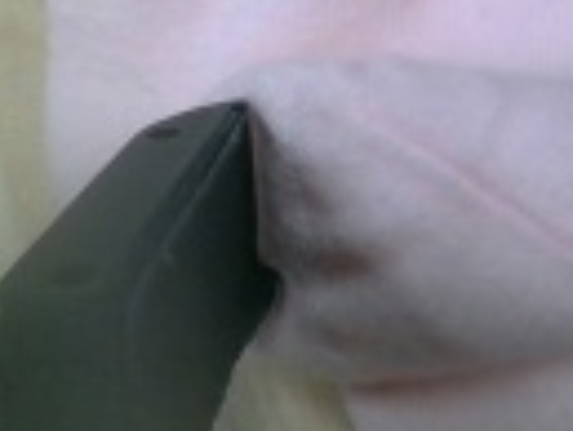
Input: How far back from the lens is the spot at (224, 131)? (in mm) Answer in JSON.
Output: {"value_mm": 86}
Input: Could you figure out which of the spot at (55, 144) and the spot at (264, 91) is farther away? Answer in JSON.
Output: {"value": "spot at (55, 144)"}
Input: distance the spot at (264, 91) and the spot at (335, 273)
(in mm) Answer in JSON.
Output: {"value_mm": 18}
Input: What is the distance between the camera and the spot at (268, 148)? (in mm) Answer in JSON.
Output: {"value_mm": 88}
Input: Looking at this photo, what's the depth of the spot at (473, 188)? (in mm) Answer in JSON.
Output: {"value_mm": 81}
